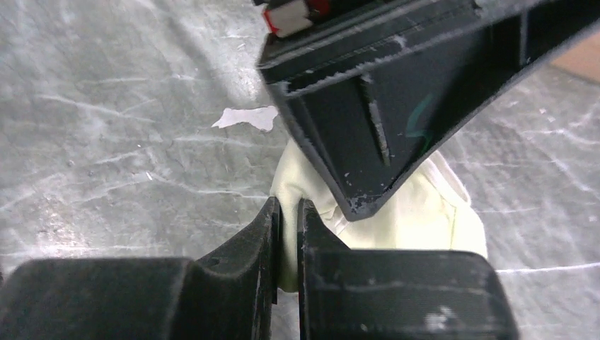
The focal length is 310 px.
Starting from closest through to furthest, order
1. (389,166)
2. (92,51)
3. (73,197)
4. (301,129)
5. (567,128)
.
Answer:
(301,129)
(389,166)
(73,197)
(92,51)
(567,128)

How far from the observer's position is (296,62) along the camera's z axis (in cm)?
7.4

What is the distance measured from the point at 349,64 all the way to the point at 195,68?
0.128m

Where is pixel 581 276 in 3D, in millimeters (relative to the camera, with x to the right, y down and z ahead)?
(200, 78, 219)

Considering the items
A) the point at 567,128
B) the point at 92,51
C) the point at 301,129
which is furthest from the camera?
the point at 567,128

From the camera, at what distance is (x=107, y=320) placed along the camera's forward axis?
0.099 ft

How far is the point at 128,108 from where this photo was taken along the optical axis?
0.515 ft

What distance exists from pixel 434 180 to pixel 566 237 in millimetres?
127

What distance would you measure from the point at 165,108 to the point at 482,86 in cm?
14.6

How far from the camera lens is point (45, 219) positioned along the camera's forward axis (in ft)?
0.439

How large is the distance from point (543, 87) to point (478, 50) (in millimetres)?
243

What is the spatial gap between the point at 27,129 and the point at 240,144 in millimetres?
98

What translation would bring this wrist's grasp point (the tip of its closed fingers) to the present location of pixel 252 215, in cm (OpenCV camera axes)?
(-2.2, 0.6, 1.2)

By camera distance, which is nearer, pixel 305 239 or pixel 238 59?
pixel 305 239

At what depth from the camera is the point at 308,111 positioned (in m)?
0.096

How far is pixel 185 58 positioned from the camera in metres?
0.174

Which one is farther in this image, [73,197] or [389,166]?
[73,197]

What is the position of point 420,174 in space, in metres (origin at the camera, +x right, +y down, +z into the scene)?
(0.072, 0.004, 0.192)

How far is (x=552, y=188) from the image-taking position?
23.5 cm

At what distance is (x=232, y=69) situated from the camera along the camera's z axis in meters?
0.181

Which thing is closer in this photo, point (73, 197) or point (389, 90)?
point (389, 90)

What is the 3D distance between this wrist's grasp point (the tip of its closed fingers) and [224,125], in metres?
0.062

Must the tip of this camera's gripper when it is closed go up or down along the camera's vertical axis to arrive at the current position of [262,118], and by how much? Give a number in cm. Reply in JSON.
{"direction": "up", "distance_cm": 4.8}

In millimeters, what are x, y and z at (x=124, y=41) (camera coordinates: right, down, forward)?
(-99, -69, 166)

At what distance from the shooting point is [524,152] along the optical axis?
236 millimetres

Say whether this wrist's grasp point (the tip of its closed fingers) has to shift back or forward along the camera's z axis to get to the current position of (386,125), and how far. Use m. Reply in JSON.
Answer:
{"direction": "back", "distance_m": 0.047}

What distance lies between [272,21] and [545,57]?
70mm
